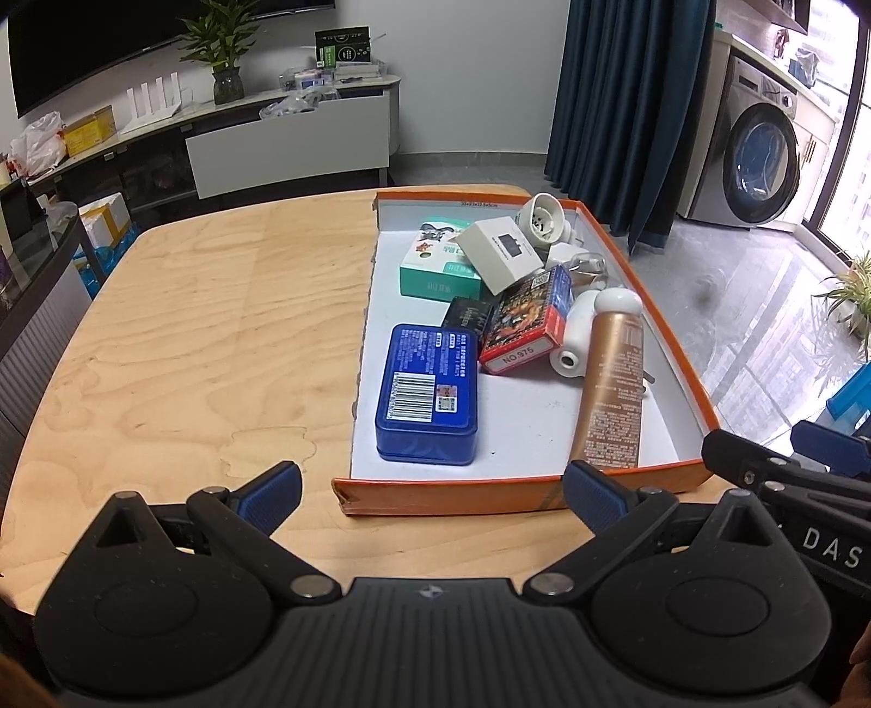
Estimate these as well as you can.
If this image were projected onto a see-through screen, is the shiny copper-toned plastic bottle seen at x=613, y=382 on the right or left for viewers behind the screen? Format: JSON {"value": "left"}
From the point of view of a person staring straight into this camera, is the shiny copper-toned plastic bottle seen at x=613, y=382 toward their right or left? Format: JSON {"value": "left"}
